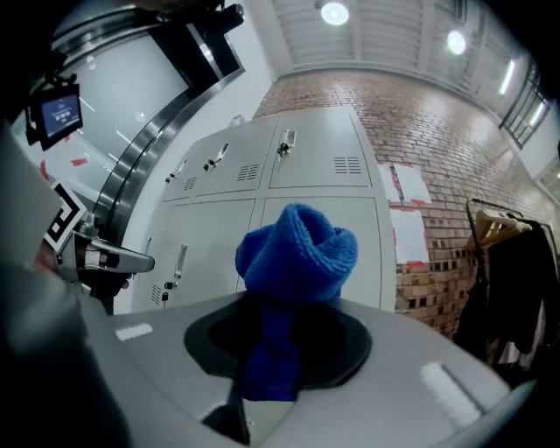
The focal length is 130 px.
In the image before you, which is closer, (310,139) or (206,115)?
(310,139)

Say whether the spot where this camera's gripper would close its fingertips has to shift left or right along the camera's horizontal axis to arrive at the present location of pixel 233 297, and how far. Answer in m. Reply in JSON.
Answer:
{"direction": "left", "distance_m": 0.026}

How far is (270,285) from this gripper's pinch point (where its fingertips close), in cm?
3.6

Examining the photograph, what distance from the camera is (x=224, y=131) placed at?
602 mm

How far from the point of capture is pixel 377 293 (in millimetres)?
192

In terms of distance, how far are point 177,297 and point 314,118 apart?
0.781 meters

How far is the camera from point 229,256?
0.991 feet

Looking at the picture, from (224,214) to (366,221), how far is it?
0.355m

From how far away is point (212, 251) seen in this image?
32.2cm

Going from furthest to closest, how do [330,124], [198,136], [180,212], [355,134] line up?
[198,136]
[180,212]
[330,124]
[355,134]

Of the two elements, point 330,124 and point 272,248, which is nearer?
point 272,248

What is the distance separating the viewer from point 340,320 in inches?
2.37

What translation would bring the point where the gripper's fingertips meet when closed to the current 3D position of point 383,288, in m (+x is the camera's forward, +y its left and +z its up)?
(0.085, -0.195, -0.065)

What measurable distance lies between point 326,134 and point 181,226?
587 millimetres

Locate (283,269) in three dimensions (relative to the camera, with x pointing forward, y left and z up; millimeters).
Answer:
(66, -2, -24)

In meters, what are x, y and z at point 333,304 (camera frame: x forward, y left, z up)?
(0.071, -0.033, -0.050)

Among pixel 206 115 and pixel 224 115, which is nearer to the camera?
pixel 206 115

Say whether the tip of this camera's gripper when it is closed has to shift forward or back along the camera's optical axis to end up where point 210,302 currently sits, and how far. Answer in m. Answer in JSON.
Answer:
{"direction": "back", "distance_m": 0.037}

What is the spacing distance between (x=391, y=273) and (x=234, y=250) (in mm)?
339

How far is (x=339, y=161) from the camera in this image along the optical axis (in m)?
0.324

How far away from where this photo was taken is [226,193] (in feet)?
1.278

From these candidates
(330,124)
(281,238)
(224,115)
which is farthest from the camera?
(224,115)

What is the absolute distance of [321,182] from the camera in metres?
0.312

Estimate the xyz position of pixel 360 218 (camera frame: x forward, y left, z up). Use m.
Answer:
(0.254, -0.167, 0.011)

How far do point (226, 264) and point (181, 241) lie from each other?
0.210m

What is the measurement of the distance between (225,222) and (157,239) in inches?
14.26

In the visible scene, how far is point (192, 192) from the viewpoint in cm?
45.7
